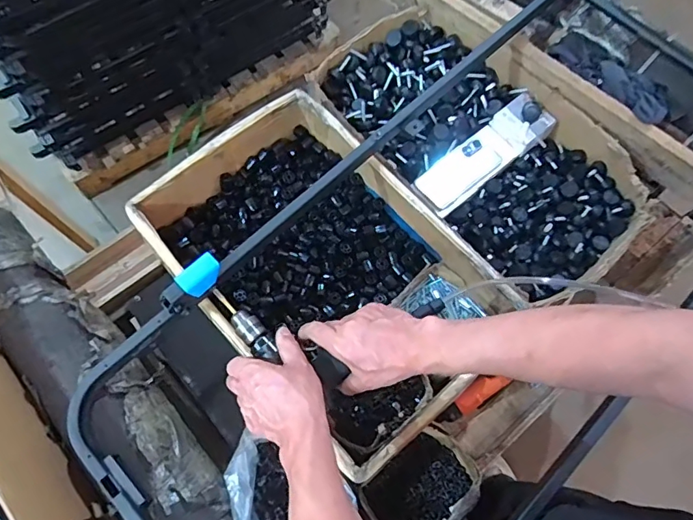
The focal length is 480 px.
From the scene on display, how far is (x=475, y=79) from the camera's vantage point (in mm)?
941

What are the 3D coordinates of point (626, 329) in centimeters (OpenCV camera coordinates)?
(24.0, 6.0, 40.7)

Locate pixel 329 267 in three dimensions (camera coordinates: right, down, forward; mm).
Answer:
(-29, 15, 842)

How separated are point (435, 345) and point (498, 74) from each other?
63.8 centimetres

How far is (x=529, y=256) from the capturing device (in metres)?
0.823

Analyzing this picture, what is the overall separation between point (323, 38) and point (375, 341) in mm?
1615

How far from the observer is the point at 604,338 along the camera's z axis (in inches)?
16.59

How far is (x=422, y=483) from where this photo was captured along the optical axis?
746 millimetres

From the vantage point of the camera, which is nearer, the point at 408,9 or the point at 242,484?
the point at 242,484

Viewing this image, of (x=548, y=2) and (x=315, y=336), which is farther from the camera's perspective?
(x=548, y=2)

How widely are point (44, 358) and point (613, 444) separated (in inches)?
66.91

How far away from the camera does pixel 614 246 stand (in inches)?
30.49

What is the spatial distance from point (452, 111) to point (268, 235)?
46.0 cm

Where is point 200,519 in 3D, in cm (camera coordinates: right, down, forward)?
(-17.6, 31.4, 57.6)

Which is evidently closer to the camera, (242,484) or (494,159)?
(242,484)

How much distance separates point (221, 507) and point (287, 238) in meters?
0.428

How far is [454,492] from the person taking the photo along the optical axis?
2.399 feet

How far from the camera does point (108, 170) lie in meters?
1.687

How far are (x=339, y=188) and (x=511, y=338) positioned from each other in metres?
0.449

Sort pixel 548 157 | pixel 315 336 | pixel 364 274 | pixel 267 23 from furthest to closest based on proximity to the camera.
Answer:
pixel 267 23
pixel 548 157
pixel 364 274
pixel 315 336

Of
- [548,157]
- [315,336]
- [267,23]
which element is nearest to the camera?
[315,336]

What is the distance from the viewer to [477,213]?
86.7 centimetres

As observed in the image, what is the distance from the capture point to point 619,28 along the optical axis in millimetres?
868
